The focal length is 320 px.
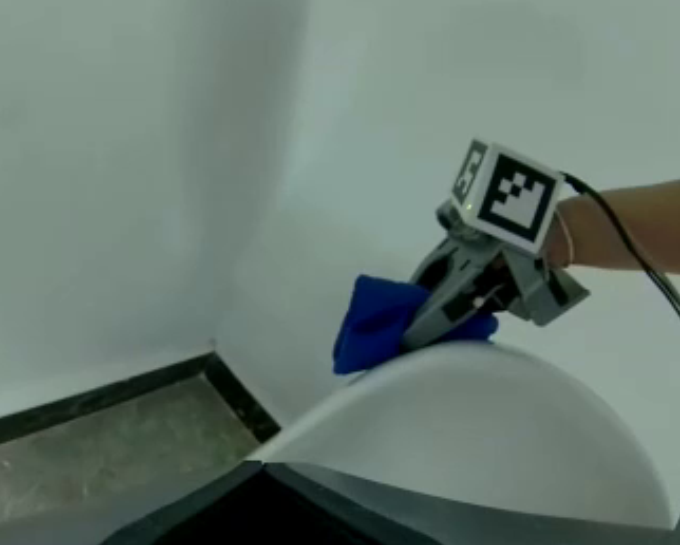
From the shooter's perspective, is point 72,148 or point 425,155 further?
point 425,155

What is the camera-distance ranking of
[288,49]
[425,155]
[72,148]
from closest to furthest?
[72,148], [288,49], [425,155]

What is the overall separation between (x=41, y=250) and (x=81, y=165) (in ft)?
0.396

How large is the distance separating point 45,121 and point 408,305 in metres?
0.408

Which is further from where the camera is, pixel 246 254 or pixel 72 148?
pixel 246 254

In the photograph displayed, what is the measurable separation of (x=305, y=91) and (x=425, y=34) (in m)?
0.259

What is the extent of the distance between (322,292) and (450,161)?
0.339 m

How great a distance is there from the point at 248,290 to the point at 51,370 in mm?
451

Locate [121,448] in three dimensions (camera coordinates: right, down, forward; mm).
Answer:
(-420, 353, 471)

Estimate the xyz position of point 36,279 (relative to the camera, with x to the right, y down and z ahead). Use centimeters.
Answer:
(-38.3, -0.1, 29.1)

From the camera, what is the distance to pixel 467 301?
0.282 metres

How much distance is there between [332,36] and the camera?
0.497m

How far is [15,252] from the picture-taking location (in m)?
0.252

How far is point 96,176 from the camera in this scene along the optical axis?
0.305 meters

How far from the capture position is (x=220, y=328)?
756mm

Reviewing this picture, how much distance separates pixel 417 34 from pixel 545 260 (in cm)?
52.7

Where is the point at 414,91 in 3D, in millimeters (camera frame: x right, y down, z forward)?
(147, -328, 566)

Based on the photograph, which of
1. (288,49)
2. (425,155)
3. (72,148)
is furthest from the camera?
(425,155)

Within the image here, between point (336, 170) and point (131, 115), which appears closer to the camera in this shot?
point (131, 115)

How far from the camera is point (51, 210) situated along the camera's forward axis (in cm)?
27.3

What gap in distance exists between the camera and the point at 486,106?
0.524 m

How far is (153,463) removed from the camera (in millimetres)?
493

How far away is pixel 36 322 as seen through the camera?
1.032 ft
